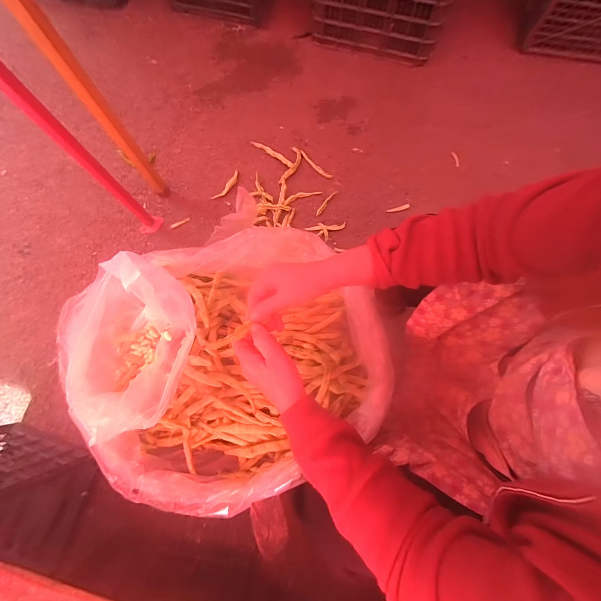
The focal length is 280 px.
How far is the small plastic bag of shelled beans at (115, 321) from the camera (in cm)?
44.0
